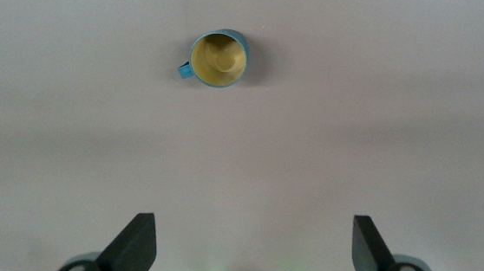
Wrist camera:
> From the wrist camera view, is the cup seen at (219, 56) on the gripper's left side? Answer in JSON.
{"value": true}
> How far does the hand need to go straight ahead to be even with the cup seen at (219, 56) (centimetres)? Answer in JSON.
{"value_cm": 42.6}
